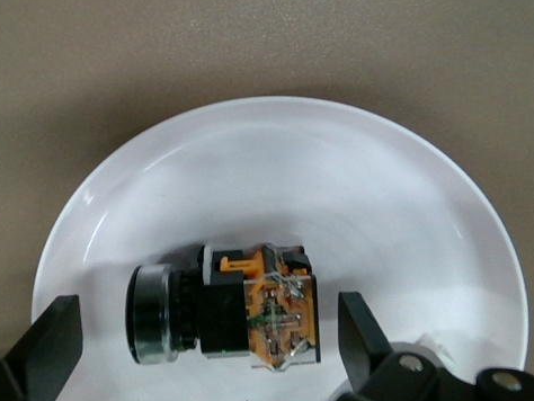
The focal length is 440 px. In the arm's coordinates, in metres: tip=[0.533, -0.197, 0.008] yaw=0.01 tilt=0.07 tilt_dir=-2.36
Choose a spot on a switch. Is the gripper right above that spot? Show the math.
Switch: at (219, 315)
Spot straight below the gripper: (209, 301)
Offset right in the picture ≈ 0.005 m
Offset up in the picture ≈ 0.002 m
Picture right, in the arm's axes = (cos(yaw), sin(yaw)) = (cos(0.01), sin(0.01)) = (1.000, 0.010)
Picture up, in the arm's axes = (-sin(yaw), cos(yaw)) = (-0.010, 1.000)
Move = offset right · picture right + offset up · picture up = 0.005 · (1.000, 0.010) + 0.002 · (-0.010, 1.000) = (0.005, 0.002) m
Target = tip + move = (0.533, -0.197) + (0.005, 0.002) = (0.538, -0.195) m
Distance to move = √(0.005² + 0.002²) = 0.005 m
Lined up (within 0.02 m)? 0.005 < 0.02, so yes
